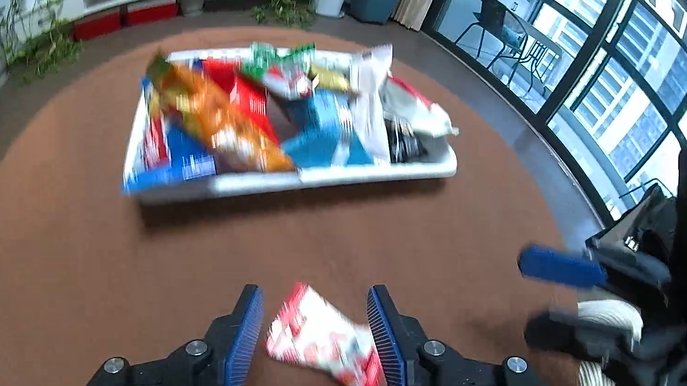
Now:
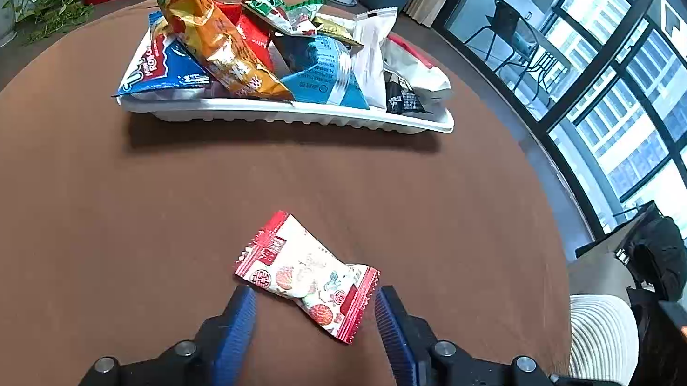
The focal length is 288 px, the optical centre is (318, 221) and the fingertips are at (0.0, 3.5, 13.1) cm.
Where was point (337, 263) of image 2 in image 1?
[356, 327]
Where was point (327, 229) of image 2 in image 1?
[343, 294]
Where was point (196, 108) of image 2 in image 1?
[206, 192]
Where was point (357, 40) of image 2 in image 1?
[355, 87]
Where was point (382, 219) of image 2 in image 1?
[395, 275]
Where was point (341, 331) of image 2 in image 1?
out of view
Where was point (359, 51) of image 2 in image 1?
[358, 101]
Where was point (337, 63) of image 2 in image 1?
[337, 121]
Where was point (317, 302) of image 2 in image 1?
[341, 367]
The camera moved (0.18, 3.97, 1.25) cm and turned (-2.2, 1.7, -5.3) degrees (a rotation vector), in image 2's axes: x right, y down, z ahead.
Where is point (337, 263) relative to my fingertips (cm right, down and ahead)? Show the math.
Same point in image 1: (356, 327)
Lens distortion: too large to triangulate
Estimated depth ≈ 17.0 cm
Right of the camera = (x − centre x) × depth / focal length = (337 − 318) × 17.0 / 288 = 1.1 cm
Down from the camera = (y − centre y) × depth / focal length = (263 − 221) × 17.0 / 288 = 2.5 cm
Offset = (right, down, depth) − fingertips = (1.1, 2.5, 17.0) − (0.0, 3.5, 13.1) = (1.1, -1.0, 3.9) cm
Is that point where the fingertips would close? no
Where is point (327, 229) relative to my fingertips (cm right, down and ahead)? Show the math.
Same point in image 1: (343, 294)
Lens distortion: small
With the camera's turn undone = (343, 294) rotated by (2.2, -1.7, 5.3) degrees = (328, 284)
Disparity in y = 284 − 229 = 55 px
Pixels from centre = 284 − 221 = 63 px
Depth = (focal length × move down − pixels from centre × move ahead) / disparity = (288 × 3.97 − 63 × 1.25) / 55 = (1143.36 − 78.75) / 55 = 1064.61 / 55 = 19.4 cm
Right of the camera = (x − centre x) × depth / focal length = (327 − 318) × 19.4 / 288 = 0.6 cm
Down from the camera = (y − centre y) × depth / focal length = (229 − 221) × 19.4 / 288 = 0.5 cm
Offset = (right, down, depth) − fingertips = (0.6, 0.5, 19.4) − (0.0, 3.5, 13.1) = (0.6, -3.0, 6.3) cm
Is that point where the fingertips would close? no
